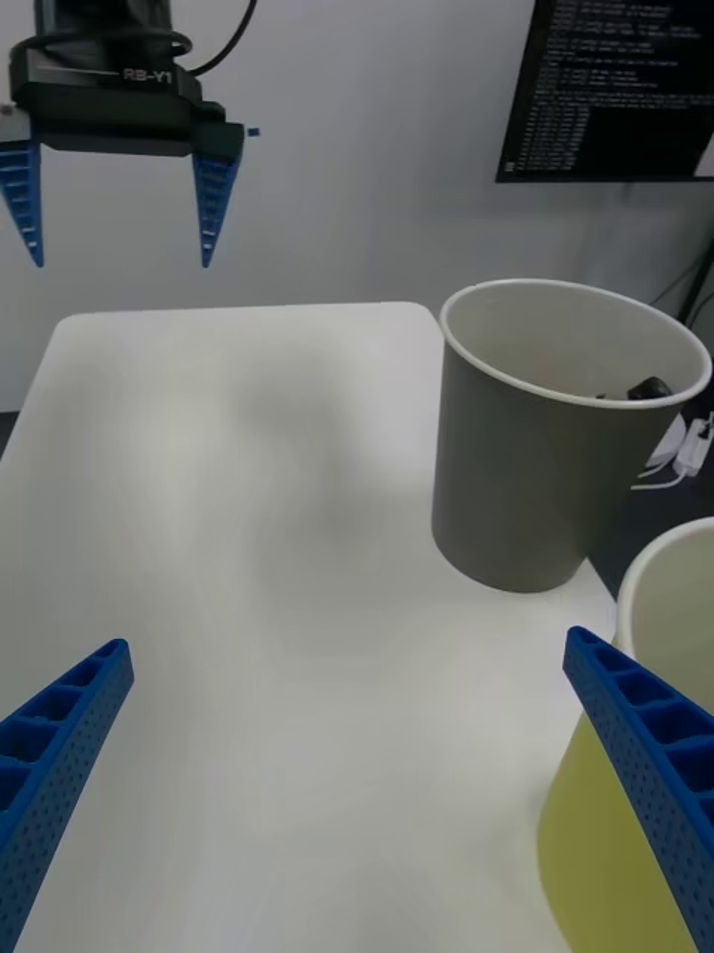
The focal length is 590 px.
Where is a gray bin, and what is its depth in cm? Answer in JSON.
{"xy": [515, 477], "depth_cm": 45.1}
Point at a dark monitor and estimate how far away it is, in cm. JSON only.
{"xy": [618, 90], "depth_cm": 135.8}
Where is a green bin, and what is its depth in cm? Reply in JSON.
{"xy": [588, 856], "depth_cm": 29.5}
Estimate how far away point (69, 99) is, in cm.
37.4
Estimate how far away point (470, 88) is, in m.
1.580
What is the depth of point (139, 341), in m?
0.871
